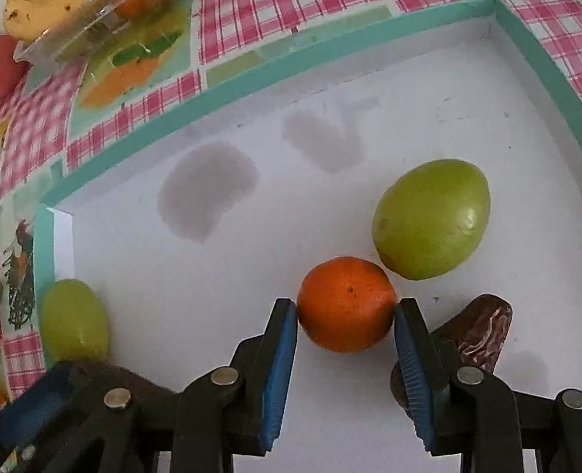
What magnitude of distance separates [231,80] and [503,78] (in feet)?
0.447

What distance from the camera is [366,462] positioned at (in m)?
0.130

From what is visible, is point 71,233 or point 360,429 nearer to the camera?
point 360,429

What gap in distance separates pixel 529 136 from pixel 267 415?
0.520ft

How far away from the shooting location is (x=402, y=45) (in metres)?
0.153

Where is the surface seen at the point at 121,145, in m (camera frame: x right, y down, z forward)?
(-0.094, -0.048, 0.176)

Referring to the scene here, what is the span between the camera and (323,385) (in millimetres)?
143

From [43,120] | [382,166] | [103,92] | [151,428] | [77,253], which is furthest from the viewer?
[43,120]

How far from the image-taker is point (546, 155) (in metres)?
0.132

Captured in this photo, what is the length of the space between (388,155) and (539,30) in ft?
0.410

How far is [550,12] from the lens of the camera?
0.458ft

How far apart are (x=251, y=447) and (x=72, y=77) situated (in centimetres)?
32.9

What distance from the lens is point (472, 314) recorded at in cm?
11.5

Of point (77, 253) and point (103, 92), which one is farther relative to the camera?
point (103, 92)

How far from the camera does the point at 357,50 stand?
15.3cm

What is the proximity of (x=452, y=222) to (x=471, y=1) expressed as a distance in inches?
4.52

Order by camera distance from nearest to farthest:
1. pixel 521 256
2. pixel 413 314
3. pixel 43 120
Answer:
pixel 413 314, pixel 521 256, pixel 43 120

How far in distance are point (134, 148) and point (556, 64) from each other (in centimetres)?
21.5

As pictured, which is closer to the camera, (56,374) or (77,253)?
(56,374)

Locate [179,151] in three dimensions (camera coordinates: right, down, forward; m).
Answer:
(-0.064, -0.047, 0.192)

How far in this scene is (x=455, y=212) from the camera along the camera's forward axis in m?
0.109

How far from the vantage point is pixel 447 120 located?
0.150 meters

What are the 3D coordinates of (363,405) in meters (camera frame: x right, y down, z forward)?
(0.028, 0.071, 0.136)
